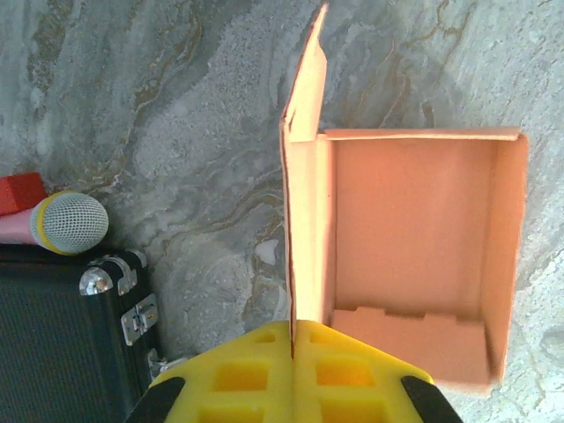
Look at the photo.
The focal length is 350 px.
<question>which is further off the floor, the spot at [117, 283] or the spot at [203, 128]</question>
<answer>The spot at [117, 283]</answer>
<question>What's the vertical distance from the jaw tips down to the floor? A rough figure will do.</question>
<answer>17 centimeters</answer>
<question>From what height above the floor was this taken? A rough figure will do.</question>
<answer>24 centimeters</answer>
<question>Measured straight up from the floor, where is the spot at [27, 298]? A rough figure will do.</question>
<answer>7 centimeters</answer>
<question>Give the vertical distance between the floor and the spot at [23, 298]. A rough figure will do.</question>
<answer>7 centimeters</answer>
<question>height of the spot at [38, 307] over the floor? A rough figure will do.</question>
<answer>7 centimeters</answer>
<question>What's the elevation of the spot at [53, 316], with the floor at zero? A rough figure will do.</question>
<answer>7 centimeters</answer>
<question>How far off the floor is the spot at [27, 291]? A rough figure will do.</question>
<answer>7 centimeters</answer>
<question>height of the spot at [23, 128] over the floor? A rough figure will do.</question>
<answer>0 centimeters</answer>
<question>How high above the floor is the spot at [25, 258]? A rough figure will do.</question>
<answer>5 centimeters</answer>
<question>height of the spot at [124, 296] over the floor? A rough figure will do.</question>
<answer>4 centimeters</answer>
